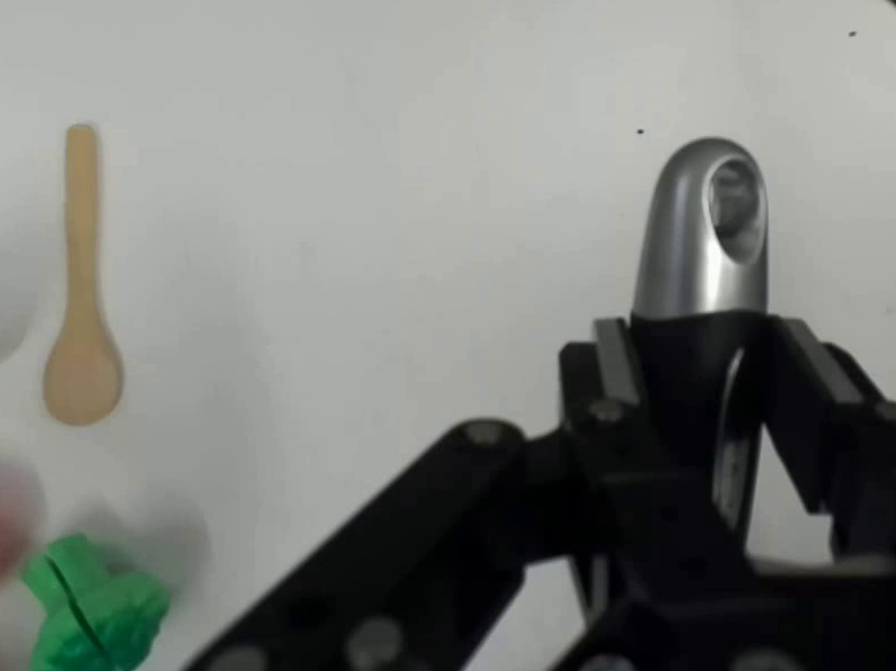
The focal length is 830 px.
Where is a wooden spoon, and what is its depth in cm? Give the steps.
Location: (85, 365)
Edges: (80, 425), (97, 147)
Size in pixels = sqrt((97 - 80)^2 + (425 - 147)^2) = 279 px
Real size ≈ 12.1 cm
Depth = focal length * real size / size in pixels = 830 * 12.1 / 279 = 36.0 cm
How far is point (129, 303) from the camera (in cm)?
36.4
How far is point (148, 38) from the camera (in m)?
0.36
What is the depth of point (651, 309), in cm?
16.4
